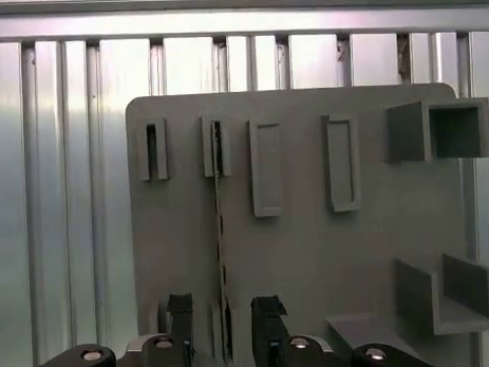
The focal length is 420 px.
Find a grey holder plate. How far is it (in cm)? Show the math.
Pixel: (321, 210)
Opposite edges: (134, 252), (463, 232)
Span in the image = sqrt((463 - 134)^2 + (252 - 232)^2) = 330 px
Actual span ≈ 20.7 cm
Depth = focal length * actual span / span in the image = 420 * 20.7 / 330 = 26.3 cm
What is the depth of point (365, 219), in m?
0.259
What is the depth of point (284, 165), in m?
0.256
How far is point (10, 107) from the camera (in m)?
0.259
